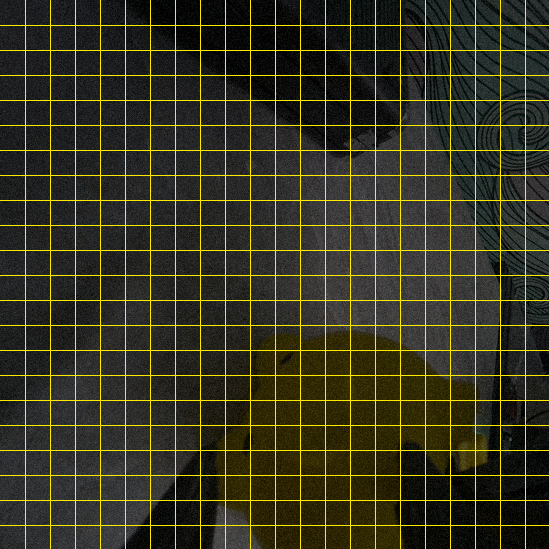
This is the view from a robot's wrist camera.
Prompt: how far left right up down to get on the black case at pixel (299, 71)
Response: 0.1 in to the left and 4.3 in up

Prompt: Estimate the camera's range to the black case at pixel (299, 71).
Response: 7.2 in

